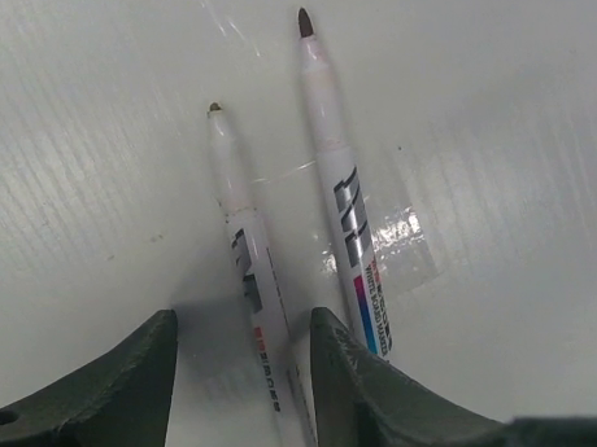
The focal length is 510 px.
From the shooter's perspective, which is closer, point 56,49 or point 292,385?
point 56,49

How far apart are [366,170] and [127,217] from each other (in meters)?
0.07

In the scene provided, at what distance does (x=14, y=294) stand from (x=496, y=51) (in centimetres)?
15.1

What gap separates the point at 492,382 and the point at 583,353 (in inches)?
1.24

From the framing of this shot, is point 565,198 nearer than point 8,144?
No

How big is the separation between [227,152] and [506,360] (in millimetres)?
112

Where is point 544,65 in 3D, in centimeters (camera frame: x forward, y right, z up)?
(14.2, 6.7, 4.3)

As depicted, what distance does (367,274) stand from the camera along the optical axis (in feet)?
0.49

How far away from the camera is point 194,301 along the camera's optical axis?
0.485 ft

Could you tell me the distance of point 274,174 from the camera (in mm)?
141

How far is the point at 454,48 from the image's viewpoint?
0.14 meters

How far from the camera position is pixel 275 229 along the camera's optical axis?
0.477ft

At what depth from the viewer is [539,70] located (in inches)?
5.61

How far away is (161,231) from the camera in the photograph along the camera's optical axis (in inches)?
5.57

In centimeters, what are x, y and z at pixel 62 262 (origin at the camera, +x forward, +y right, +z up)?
(14.0, -6.7, -1.1)

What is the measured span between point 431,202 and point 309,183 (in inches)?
1.43

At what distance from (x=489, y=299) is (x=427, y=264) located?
24mm

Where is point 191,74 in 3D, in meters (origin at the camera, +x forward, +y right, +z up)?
(0.132, -0.028, 0.039)

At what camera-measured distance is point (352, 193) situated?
143mm

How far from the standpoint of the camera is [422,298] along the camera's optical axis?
0.514 feet
